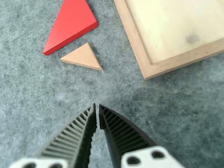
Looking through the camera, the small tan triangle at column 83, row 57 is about 16.2 centimetres away.
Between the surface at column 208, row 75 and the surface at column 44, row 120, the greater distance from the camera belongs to the surface at column 44, row 120.
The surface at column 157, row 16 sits 15.6 centimetres from the camera.
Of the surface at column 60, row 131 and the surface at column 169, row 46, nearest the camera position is the surface at column 60, row 131.
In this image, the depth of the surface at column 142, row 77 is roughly 15.0 centimetres.
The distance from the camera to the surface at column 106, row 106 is 15.3 centimetres.
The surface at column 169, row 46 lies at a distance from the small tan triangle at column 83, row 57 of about 8.5 centimetres.
